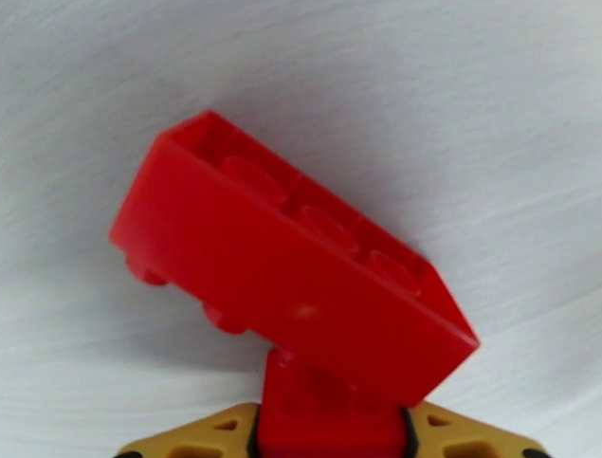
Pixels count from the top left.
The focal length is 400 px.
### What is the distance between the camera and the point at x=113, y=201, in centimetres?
Maybe 8.1 centimetres.

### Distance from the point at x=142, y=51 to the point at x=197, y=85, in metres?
0.014 metres

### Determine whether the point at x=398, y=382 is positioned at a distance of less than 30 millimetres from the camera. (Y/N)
N

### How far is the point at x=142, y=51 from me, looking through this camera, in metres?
The depth is 0.070 metres.

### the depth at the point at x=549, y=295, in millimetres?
Its depth is about 94 millimetres.

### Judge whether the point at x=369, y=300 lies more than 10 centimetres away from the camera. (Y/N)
N

